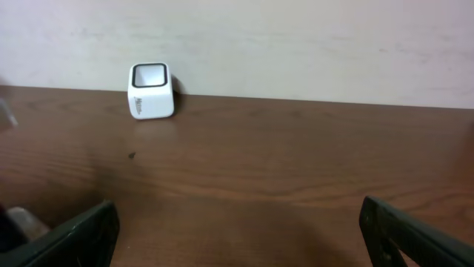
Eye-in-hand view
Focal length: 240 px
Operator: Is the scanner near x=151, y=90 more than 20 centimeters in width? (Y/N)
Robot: N.
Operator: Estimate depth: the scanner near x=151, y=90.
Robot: 46.6 centimeters.
